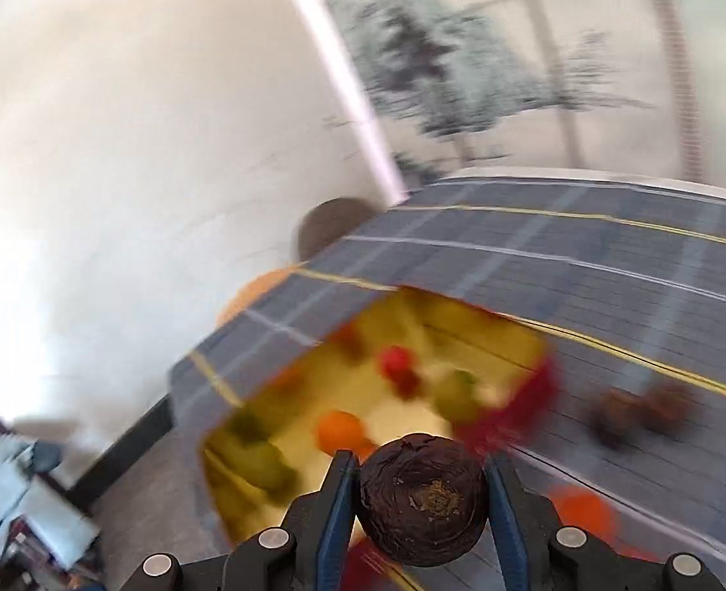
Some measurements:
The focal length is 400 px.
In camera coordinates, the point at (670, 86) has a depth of 58 centimetres.
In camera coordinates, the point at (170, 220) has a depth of 157 centimetres.
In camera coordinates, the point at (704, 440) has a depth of 16 centimetres.
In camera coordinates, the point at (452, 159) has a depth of 156 centimetres.
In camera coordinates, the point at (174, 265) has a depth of 162 centimetres.
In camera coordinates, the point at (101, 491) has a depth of 153 centimetres.
